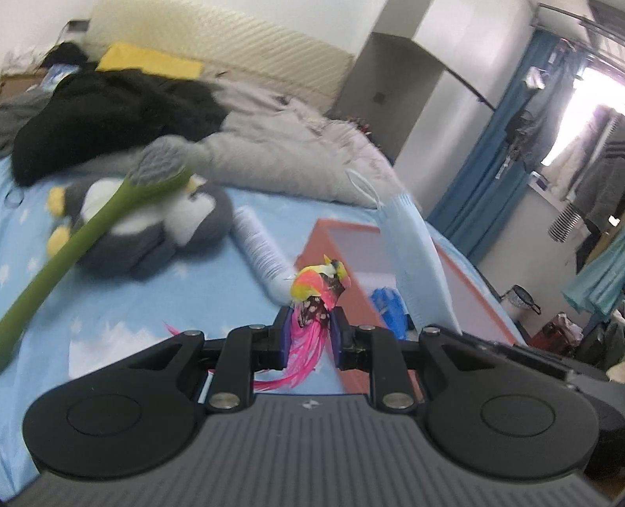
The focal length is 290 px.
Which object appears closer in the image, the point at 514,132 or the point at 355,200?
the point at 355,200

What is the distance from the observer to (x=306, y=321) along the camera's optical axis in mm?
152

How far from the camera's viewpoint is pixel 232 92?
3.187ft

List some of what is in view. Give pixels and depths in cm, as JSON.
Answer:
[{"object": "feathered toy bird", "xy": [317, 291], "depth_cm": 16.1}, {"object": "long green brush", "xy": [77, 242], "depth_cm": 28.3}, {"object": "light blue face mask", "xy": [415, 258], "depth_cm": 20.7}, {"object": "blue star-print sheet", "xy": [155, 297], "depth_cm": 38.1}, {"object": "white bottle", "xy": [261, 254], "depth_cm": 49.2}, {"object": "orange box", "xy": [357, 293], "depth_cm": 39.2}]

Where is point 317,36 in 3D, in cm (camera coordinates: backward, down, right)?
(-162.9, -149.7, 3.7)

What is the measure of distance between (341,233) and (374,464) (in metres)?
0.51

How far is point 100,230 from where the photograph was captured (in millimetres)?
313

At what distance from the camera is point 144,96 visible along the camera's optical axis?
1.745 feet

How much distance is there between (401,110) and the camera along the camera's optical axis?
1.94 m

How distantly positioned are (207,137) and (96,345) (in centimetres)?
56.7

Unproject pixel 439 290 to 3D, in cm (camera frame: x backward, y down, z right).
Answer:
(-19.2, 2.6, 8.9)

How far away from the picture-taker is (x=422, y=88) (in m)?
1.75

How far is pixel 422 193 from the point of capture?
7.654 feet

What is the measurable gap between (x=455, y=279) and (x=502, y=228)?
199.5 cm

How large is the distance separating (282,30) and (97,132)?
1.63m

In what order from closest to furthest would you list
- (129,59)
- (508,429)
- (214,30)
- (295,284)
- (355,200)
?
(508,429) → (295,284) → (355,200) → (129,59) → (214,30)

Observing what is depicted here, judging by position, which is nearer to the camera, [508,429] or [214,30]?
[508,429]

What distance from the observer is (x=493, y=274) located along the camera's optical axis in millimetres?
2162
